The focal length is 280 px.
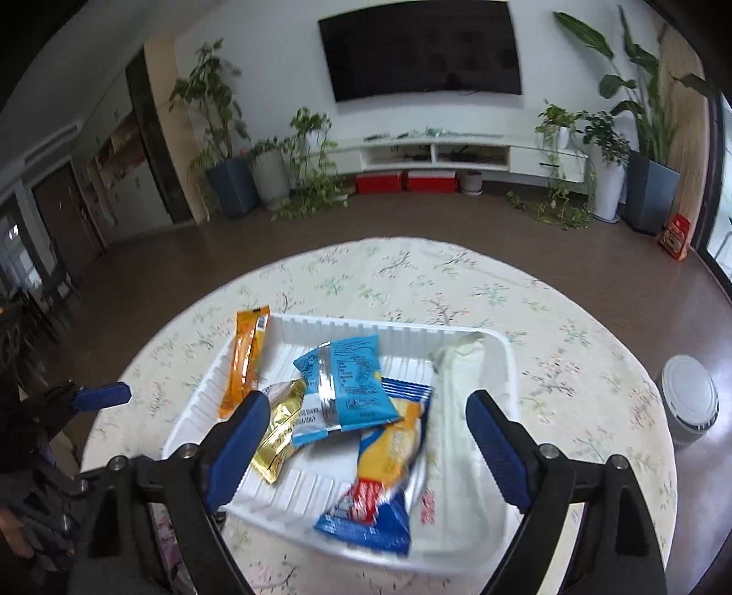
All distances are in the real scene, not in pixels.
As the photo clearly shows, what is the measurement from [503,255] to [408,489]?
124.6cm

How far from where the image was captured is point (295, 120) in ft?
5.280

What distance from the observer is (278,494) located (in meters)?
0.176

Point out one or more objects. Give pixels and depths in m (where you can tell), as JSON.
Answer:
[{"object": "light blue pack", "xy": [346, 386], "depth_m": 0.188}, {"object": "white ribbed tray", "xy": [402, 332], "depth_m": 0.248}, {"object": "orange stick pack", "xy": [245, 366], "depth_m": 0.241}, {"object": "white-lidded can", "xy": [688, 403]}, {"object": "gold pack", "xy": [278, 430], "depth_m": 0.197}, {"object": "pale green pack", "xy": [461, 412]}]

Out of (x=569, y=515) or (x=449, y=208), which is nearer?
(x=569, y=515)

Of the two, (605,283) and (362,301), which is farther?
(605,283)

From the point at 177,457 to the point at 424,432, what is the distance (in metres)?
0.158

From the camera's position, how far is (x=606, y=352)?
0.206 meters

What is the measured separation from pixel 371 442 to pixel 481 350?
115 mm

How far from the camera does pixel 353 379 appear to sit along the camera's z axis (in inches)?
7.61

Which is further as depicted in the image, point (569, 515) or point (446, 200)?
point (446, 200)

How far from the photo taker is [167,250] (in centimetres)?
214.5

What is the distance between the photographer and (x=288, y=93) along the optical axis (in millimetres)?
1595

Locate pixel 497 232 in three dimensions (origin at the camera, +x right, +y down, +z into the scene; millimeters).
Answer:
(681, -450, 1307)

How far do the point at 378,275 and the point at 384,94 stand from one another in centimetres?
190.1

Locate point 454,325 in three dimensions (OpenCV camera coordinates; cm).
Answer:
(8.9, 0.7, 27.7)

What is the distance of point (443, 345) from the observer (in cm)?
23.7

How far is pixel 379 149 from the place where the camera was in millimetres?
1770
